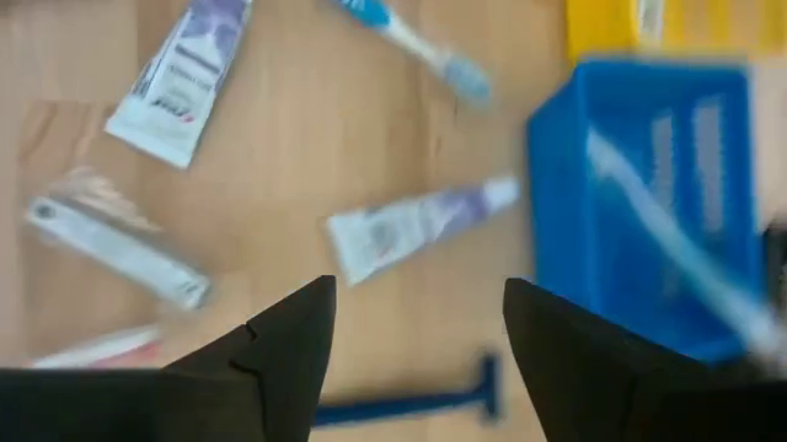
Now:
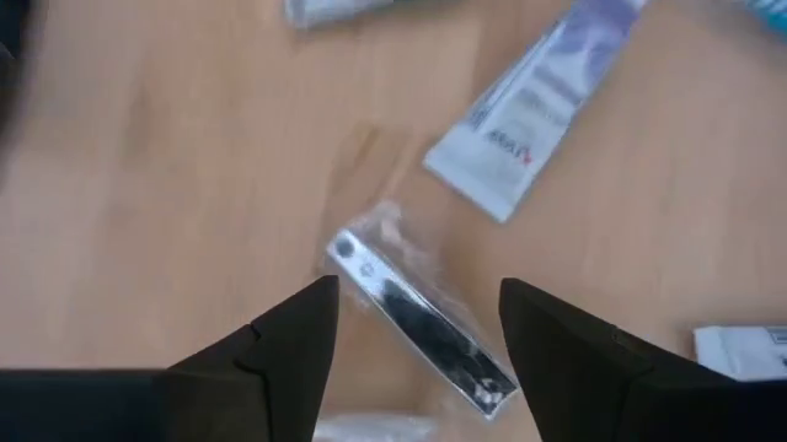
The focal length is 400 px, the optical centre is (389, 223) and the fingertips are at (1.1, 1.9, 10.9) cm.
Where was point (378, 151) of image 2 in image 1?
[59, 124]
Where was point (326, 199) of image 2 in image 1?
[16, 172]
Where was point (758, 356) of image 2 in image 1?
[358, 230]
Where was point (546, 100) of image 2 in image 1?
[192, 72]
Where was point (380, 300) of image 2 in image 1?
[90, 247]
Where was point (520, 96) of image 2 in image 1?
[171, 70]
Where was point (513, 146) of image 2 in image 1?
[176, 110]
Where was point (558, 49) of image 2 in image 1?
[190, 33]
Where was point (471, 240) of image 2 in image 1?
[162, 186]
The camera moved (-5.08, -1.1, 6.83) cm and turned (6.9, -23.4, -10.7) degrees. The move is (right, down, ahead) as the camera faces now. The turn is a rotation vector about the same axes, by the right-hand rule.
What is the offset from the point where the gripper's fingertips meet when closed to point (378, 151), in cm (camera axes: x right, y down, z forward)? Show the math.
In image 1: (59, 124)
Lens distortion: small
Without the rotation = (59, 124) rotated by (-6.9, 23.4, 10.7) degrees = (291, 154)
Parallax in x = 291 - 378 = -87 px
Pixels from centre = 291 - 389 = -98 px
Depth = (focal length × move right - pixels from centre × move ahead) / parallax = (400 × (-5.08) - (-98) × 6.83) / (-87) = (-2032 - (-669.34)) / (-87) = -1362.66 / (-87) = 15.7 cm
Right of the camera = (x - centre x) × depth / focal length = (378 - 389) × 15.7 / 400 = -0.4 cm
Down from the camera = (y - centre y) × depth / focal length = (151 - 223) × 15.7 / 400 = -2.8 cm
Offset = (right, down, depth) - fingertips = (-0.4, -2.8, 15.7) - (1.1, 1.9, 10.9) = (-1.5, -4.7, 4.8) cm
Between the fingers? no
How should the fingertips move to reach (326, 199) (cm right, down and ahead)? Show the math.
In image 1: (16, 172)
Lens distortion: small
Without the rotation = (16, 172) rotated by (-6.9, 23.4, 10.7) degrees = (256, 187)
Parallax in x = 256 - 326 = -70 px
Pixels from centre = 256 - 389 = -133 px
Depth = (focal length × move right - pixels from centre × move ahead) / parallax = (400 × (-5.08) - (-133) × 6.83) / (-70) = (-2032 - (-908.39)) / (-70) = -1123.61 / (-70) = 16.1 cm
Right of the camera = (x - centre x) × depth / focal length = (326 - 389) × 16.1 / 400 = -2.5 cm
Down from the camera = (y - centre y) × depth / focal length = (199 - 223) × 16.1 / 400 = -1.0 cm
Offset = (right, down, depth) - fingertips = (-2.5, -1.0, 16.1) - (1.1, 1.9, 10.9) = (-3.6, -2.9, 5.2) cm
Between the fingers? no
